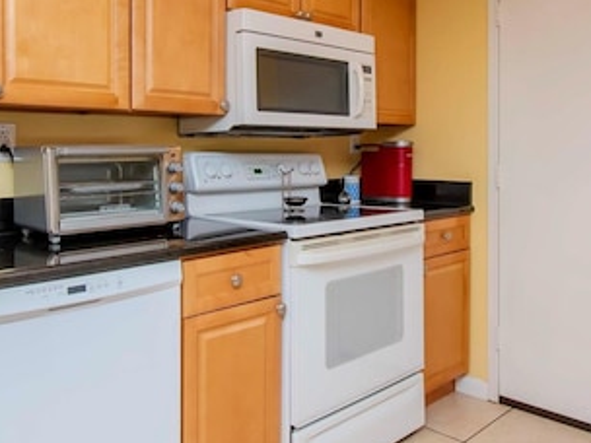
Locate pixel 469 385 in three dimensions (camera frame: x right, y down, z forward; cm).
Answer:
(86, 79, 293)

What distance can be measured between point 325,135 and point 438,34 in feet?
2.66

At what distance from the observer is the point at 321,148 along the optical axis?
9.70 feet

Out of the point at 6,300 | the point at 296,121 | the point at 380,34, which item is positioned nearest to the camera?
the point at 6,300

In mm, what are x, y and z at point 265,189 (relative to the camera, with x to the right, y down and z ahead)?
(-128, -148, 2517)

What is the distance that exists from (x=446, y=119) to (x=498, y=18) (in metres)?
0.55

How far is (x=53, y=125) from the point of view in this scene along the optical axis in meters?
2.00

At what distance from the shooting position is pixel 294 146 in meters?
2.82

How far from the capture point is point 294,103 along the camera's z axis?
225cm

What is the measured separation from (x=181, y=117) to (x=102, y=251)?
0.84 meters

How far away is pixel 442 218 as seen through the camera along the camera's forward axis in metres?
2.64

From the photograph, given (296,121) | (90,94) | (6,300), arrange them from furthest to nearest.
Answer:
(296,121) → (90,94) → (6,300)

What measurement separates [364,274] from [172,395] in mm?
821

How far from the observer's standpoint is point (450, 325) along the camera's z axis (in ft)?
9.09

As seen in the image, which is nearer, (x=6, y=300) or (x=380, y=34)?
(x=6, y=300)

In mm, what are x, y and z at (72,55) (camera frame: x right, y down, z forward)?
(-675, -508, 1717)

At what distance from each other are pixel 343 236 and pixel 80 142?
1.00 metres

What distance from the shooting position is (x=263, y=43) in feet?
6.92

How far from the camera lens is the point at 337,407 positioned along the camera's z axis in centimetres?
215

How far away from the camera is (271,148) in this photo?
272cm

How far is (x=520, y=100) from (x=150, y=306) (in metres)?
1.88

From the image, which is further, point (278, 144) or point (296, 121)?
point (278, 144)
